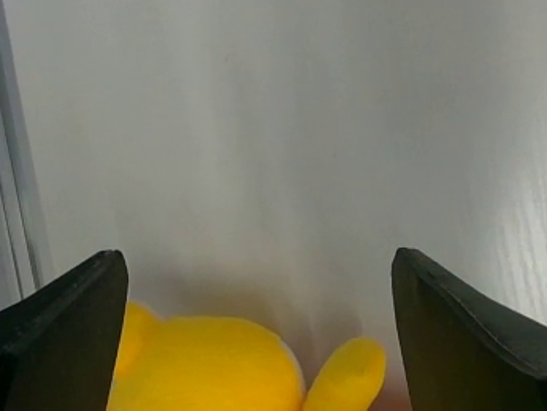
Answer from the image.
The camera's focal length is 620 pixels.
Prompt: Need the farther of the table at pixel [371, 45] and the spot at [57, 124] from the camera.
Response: the spot at [57, 124]

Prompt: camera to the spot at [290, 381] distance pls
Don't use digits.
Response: twenty-eight centimetres

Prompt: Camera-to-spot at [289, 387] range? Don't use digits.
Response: twenty-eight centimetres

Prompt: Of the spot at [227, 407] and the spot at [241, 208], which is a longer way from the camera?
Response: the spot at [241, 208]

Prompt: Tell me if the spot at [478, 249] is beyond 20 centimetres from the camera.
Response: yep

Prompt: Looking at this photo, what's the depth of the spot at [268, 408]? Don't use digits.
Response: twenty-seven centimetres

